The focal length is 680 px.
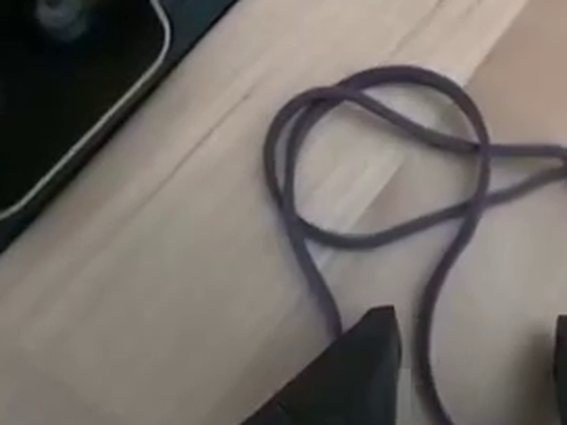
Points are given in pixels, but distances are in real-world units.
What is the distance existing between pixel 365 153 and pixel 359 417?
0.048 meters

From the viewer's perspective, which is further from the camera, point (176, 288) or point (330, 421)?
point (176, 288)

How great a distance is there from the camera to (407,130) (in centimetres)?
10.8

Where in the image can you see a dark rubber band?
(463, 271)

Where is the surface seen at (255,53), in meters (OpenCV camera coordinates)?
(-0.004, -0.026, 0.115)

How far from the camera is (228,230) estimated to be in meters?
0.108

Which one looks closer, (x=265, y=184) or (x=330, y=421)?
(x=330, y=421)

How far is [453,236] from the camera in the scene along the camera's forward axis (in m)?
0.103

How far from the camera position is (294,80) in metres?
0.113

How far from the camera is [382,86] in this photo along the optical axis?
11.1 cm

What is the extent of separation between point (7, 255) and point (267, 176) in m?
0.041

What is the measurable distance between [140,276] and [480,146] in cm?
5.6

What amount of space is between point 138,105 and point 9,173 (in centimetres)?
2.2

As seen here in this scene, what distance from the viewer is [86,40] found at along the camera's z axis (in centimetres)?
10.9

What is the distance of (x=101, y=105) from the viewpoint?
11.4cm

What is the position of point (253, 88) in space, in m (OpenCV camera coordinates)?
(-0.004, -0.020, 0.114)

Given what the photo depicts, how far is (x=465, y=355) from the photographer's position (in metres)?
0.098

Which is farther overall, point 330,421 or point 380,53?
point 380,53
